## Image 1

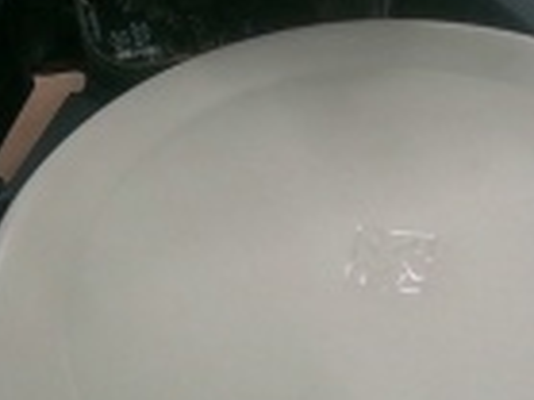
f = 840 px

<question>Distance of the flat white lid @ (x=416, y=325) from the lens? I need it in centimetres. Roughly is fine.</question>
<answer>Roughly 7 cm from the viewpoint.</answer>
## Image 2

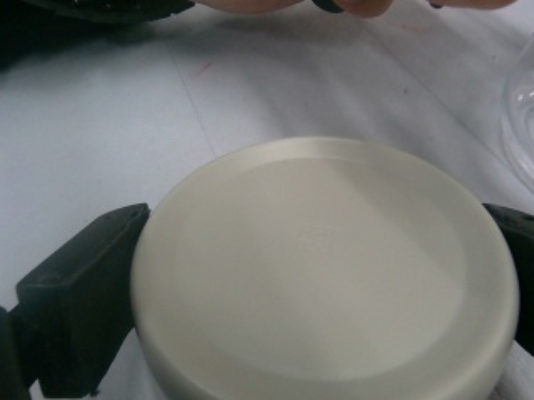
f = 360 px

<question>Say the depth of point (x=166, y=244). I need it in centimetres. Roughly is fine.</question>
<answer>Approximately 8 cm.</answer>
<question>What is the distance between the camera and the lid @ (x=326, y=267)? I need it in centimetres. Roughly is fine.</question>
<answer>7 cm or so.</answer>
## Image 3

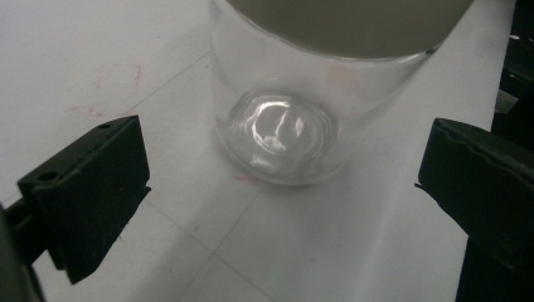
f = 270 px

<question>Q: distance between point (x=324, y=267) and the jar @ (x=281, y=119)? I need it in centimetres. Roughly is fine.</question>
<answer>About 9 cm, straight-line.</answer>
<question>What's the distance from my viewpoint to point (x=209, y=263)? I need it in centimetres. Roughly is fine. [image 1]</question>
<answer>I'd say 8 cm.</answer>
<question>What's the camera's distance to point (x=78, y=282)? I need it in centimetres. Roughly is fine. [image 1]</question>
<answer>Estimated at 8 cm.</answer>
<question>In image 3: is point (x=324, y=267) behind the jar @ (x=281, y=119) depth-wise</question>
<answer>No</answer>
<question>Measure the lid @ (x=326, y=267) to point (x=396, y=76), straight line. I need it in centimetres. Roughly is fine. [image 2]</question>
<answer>About 12 cm.</answer>
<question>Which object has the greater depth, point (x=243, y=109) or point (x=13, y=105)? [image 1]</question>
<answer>Point (x=13, y=105), by depth.</answer>
